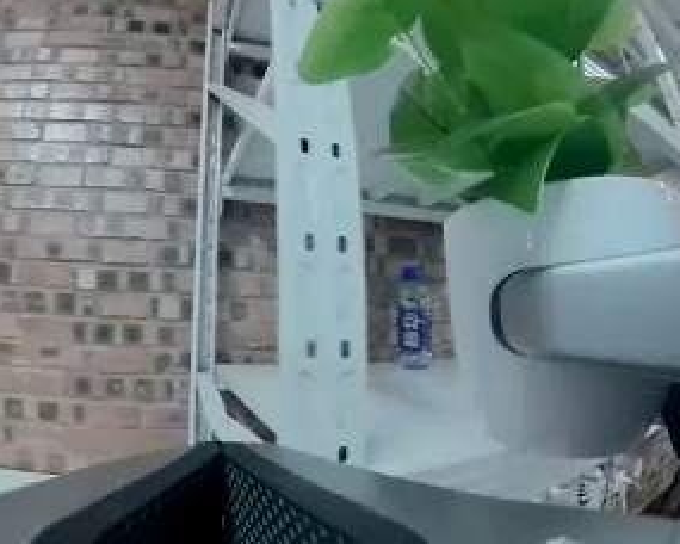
Pixel (75, 91) is how far from the camera?

67.0cm

From where this photo was taken, how far away is pixel (127, 359)?

66.1cm

how far away is pixel (263, 22) from the camera in this shot

80.1cm

If I'm looking through this camera, how far away is pixel (433, 237)?

108.9cm

Is pixel (29, 466) nearer the camera than pixel (225, 461) is? Return a boolean.

false

Estimate the true distance between pixel (75, 91) and pixel (29, 466).

91.6cm

